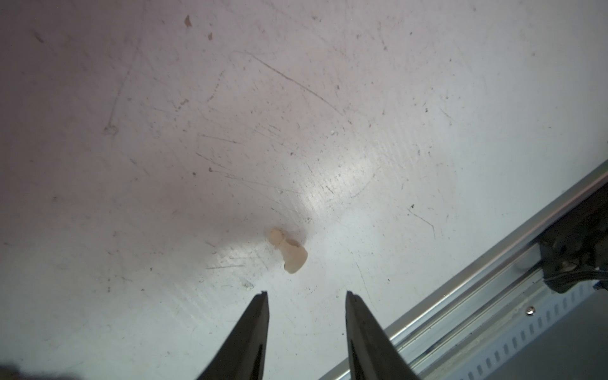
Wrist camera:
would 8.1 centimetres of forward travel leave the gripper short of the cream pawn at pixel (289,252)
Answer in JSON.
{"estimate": false}
